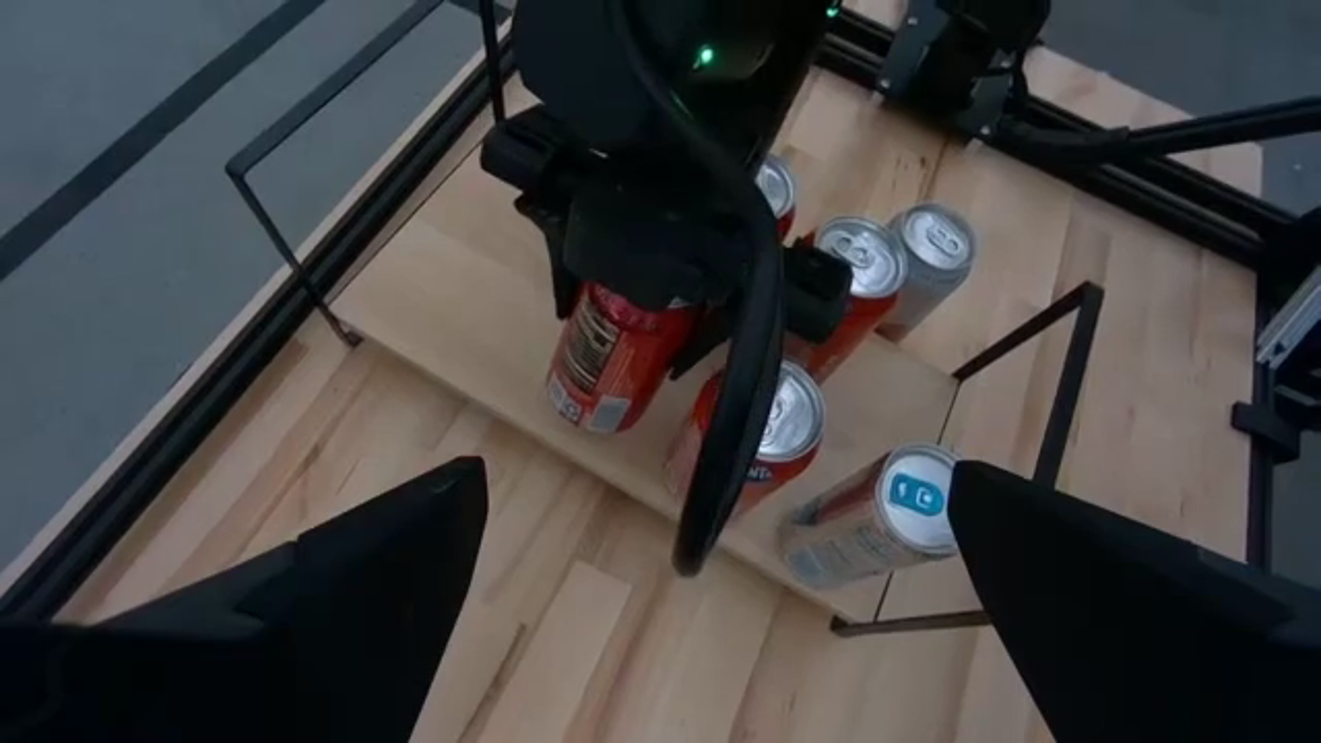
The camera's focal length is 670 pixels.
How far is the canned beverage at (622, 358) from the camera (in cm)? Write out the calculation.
Real size ≈ 6.0 cm
Opposite edges: (564, 327), (662, 379)
Size in the image = √((662 − 564)² + (379 − 327)²) = 111 px
Distance = focal length × real size / size in the image = 670 × 6.0 / 111 = 36.2 cm
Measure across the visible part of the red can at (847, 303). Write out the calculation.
Real size ≈ 9.9 cm
Opposite edges: (832, 373), (866, 220)
Size in the image = √((866 − 832)² + (373 − 220)²) = 157 px
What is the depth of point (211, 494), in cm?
41.2
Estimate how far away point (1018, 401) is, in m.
0.550
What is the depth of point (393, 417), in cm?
45.4
